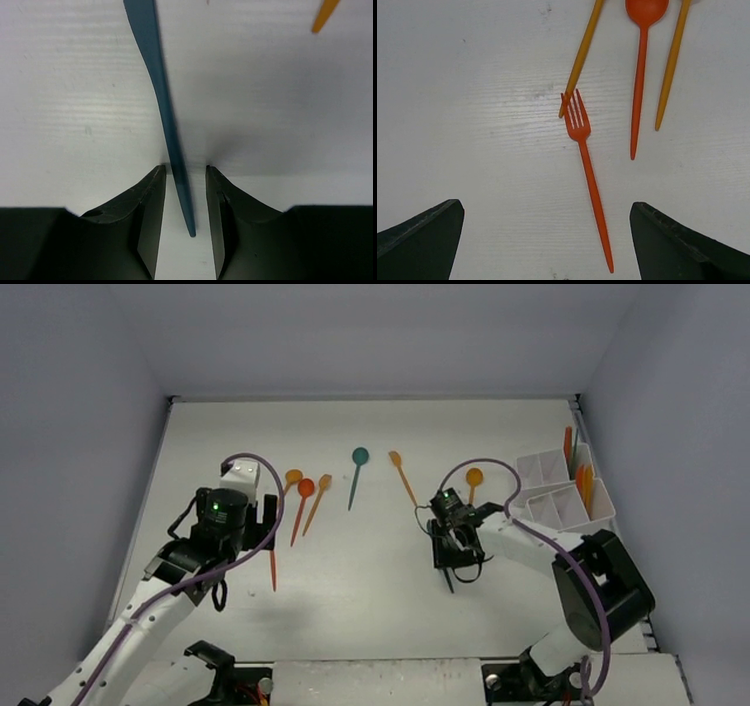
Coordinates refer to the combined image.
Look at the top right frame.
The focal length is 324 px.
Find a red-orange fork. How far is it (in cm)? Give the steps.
Position in the image: (587, 174)
Endpoints: (571, 97), (613, 268)
Size in the image = √((613 - 571)² + (268 - 97)²) = 176 px
Actual size ≈ 16.9 cm
Depth = focal length · actual size / size in the image = 324 · 16.9 / 176 = 31.1 cm
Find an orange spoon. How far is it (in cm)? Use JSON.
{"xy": [594, 26], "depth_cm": 31.9}
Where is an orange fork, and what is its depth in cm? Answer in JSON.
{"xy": [678, 34], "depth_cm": 30.6}
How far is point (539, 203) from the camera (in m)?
0.317
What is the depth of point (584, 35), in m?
0.320
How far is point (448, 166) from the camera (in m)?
0.332
